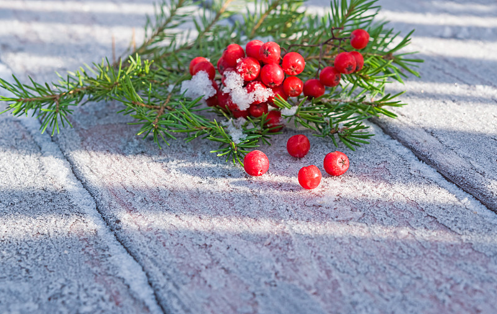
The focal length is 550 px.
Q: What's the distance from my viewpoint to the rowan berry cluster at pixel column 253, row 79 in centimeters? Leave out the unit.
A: 22.4
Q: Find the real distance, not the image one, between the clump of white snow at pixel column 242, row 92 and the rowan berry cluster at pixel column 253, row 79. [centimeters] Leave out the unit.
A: 0.7
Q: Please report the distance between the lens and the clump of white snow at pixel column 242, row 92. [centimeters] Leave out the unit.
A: 22.3
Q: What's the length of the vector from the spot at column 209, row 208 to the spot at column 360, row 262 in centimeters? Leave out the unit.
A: 5.8
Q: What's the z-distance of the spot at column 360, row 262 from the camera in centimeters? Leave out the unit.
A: 18.6
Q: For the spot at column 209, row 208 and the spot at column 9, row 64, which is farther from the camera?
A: spot at column 9, row 64
